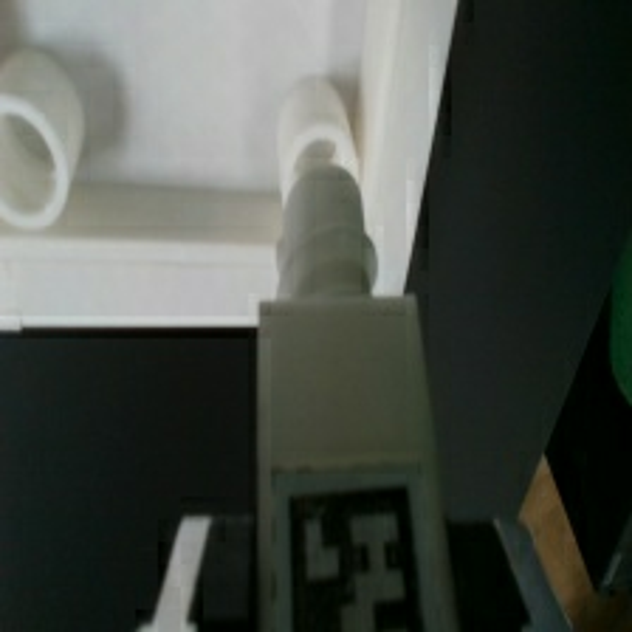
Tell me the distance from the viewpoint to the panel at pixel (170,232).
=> 20.1 centimeters.
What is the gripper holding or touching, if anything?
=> a grey block with a rounded tip
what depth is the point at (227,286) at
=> 20.1 centimeters.
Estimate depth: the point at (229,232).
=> 20.6 centimeters.
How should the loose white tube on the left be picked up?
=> Grip it gently around its outside so it doesn't slip or get squashed.
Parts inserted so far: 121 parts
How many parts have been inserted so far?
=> 121 parts
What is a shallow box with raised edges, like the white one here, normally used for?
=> holding or sorting small items
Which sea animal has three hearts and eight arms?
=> an octopus
